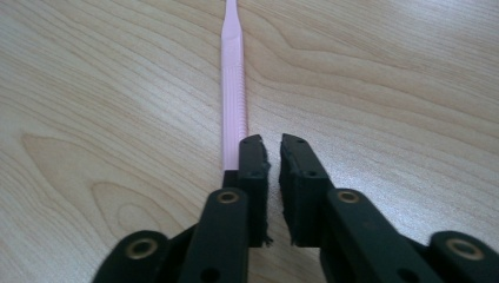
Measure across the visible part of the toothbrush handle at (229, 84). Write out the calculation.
Actual size ~ 1.2 cm
Endpoints: (221, 85), (244, 84)
Size in pixels = sqrt((244 - 221)**2 + (85 - 84)**2) = 23 px
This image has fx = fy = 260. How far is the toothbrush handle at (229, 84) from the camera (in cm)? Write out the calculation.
Depth = focal length * actual size / size in pixels = 260 * 1.2 / 23 = 13.6 cm
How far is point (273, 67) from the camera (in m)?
0.14
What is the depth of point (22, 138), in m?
0.14
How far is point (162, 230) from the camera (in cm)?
11.7
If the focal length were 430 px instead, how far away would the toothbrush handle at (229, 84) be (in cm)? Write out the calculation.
Depth = focal length * actual size / size in pixels = 430 * 1.2 / 23 = 22.4 cm
